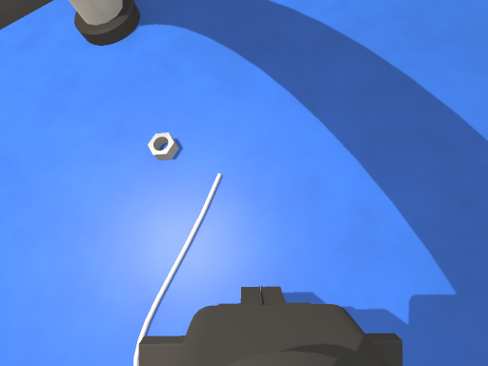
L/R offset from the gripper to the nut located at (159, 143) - left 0.104 meters
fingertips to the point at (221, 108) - 0.205 meters
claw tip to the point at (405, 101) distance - 0.243 meters
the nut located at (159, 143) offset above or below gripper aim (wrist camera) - up 0.118 meters
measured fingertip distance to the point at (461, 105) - 0.271 meters
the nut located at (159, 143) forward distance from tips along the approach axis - 0.110 meters
